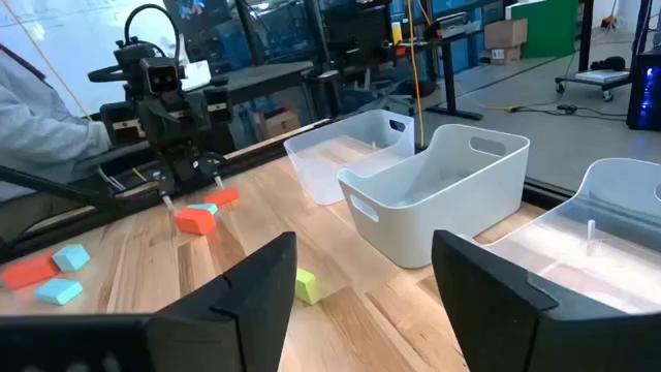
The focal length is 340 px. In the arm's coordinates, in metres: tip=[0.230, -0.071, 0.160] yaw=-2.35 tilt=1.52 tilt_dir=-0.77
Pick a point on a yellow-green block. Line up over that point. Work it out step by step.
Yellow-green block: pixel (308, 292)
Going straight down, the gripper lands: below the image
Error right in the image ≈ -0.076 m
Error up in the image ≈ 0.169 m
Image right, in the arm's axes = (cos(yaw), sin(yaw)) = (cos(-2.35), sin(-2.35)) = (-0.703, -0.711)
Image up, in the arm's axes = (-sin(yaw), cos(yaw)) = (0.711, -0.703)
Move = error right × image right + error up × image up = -0.076 × (-0.703, -0.711) + 0.169 × (0.711, -0.703) = (0.174, -0.065) m
New position = tip + move = (0.230, -0.071) + (0.174, -0.065) = (0.404, -0.136) m
Distance to move = √(0.174² + (-0.065)²) = 0.186 m
Lined up before moving (within 0.02 m)? 0.186 ≥ 0.02, so no
